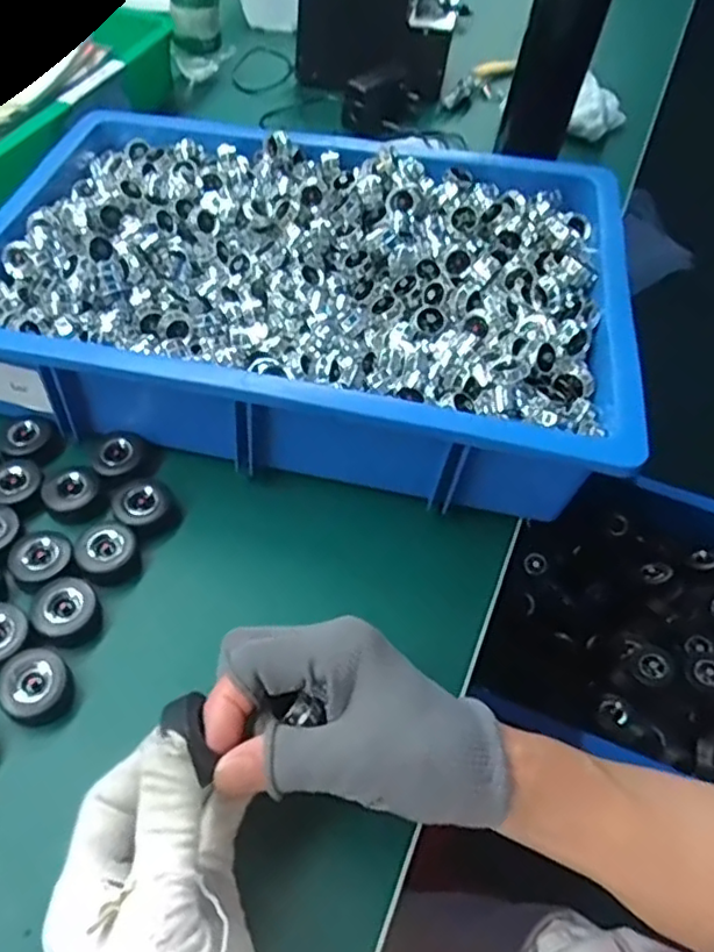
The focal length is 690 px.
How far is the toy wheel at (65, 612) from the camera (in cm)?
40.0
